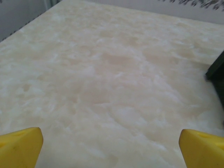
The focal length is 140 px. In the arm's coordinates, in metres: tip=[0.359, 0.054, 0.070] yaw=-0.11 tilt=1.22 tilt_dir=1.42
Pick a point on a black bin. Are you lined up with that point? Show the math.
Black bin: at (217, 72)
Where the gripper would land if it went straight down: (103, 160)
Offset right in the image ~ 0.171 m
Offset up in the image ~ 0.122 m
Image right, in the arm's axes = (cos(yaw), sin(yaw)) = (cos(-0.11), sin(-0.11)) = (0.994, -0.110)
Image up, in the arm's axes = (-sin(yaw), cos(yaw)) = (0.110, 0.994)
Move = offset right * image right + offset up * image up = 0.171 * (0.994, -0.110) + 0.122 * (0.110, 0.994) = (0.183, 0.102) m
Target = tip + move = (0.359, 0.054) + (0.183, 0.102) = (0.542, 0.156) m
Distance to move = sqrt(0.183**2 + 0.102**2) = 0.210 m
Lined up (within 0.02 m)? 0.210 >= 0.02, so no
